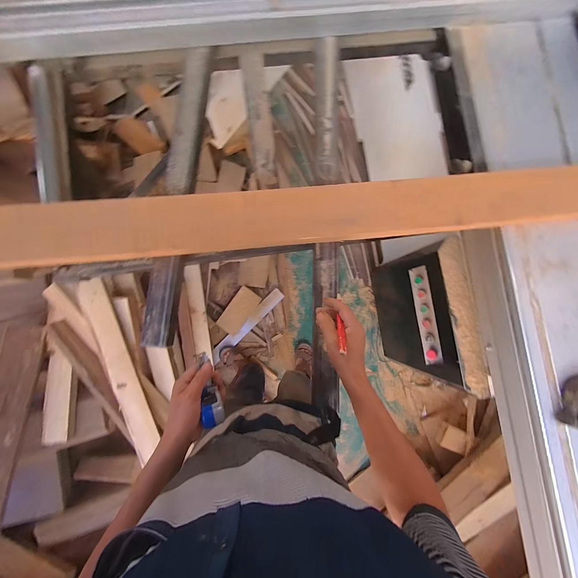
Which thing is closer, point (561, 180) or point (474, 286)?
point (561, 180)

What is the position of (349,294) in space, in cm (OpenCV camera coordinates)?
(34.2, 3.4, 145.2)

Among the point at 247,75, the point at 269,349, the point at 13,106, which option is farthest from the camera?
the point at 269,349

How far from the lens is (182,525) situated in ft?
0.872

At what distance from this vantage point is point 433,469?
1364 mm

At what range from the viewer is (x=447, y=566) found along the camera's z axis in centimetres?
22.0

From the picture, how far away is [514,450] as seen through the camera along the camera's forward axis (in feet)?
2.357

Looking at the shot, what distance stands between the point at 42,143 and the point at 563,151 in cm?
125.9

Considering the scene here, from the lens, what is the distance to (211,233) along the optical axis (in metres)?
0.550

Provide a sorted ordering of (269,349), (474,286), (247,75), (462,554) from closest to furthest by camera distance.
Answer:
1. (462,554)
2. (247,75)
3. (474,286)
4. (269,349)

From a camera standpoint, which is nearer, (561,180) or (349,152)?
(561,180)

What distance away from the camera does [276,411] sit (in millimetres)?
566

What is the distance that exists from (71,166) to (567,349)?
130.0 cm

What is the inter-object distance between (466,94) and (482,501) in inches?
62.51

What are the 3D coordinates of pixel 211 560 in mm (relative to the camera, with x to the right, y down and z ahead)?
(-66, 231, 218)

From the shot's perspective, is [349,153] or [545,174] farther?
[349,153]

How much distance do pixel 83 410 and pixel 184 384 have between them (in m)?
0.971

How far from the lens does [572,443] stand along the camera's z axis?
0.604 meters

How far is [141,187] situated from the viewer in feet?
3.132

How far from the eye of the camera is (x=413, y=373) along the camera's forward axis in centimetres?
139.3

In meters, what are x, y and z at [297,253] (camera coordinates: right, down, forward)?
(0.045, -0.192, 1.409)

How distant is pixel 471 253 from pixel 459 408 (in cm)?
106.0

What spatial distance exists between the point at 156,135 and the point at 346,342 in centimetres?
158.5
